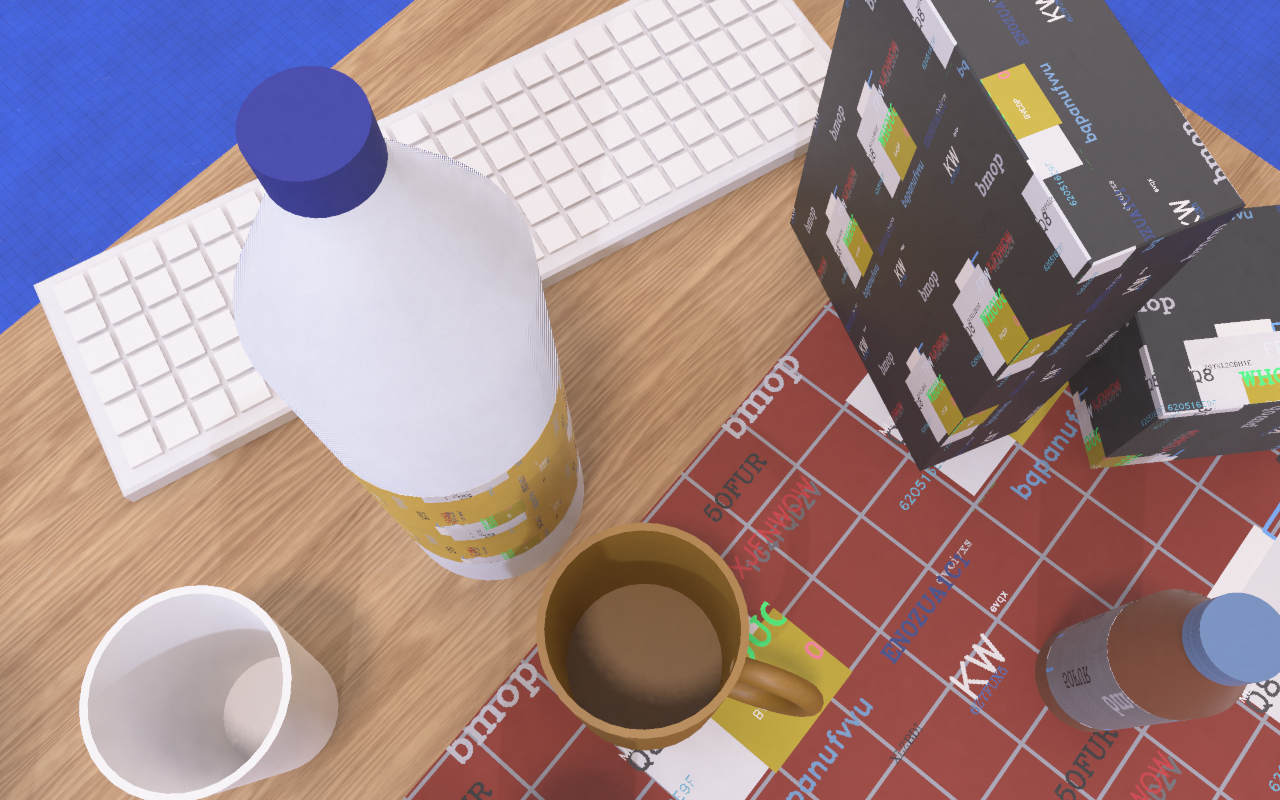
(1) Depth of the keyboard near <528, 121> from the viewer?
Solution: 585 mm
(2) What's the depth of the bottle near <406, 326> in this frame?
Solution: 279 mm
(3) Estimate the extra distance from the camera to the point at <777, 133> compared with the point at <535, 469>.
Solution: 182 mm
(4) Which of the mug near <654, 639> and the point at <89, 245> is the camera farther from?
Solution: The point at <89, 245>
(5) Tell me how far into the scene the cup near <202, 697> sits, measured from the camera.
Solution: 475 mm
(6) Give the depth of the point at <955, 60> relative to the camera.
Solution: 355 mm
(7) Please report the distance between the lens and the point at <266, 725>.
Solution: 491 mm
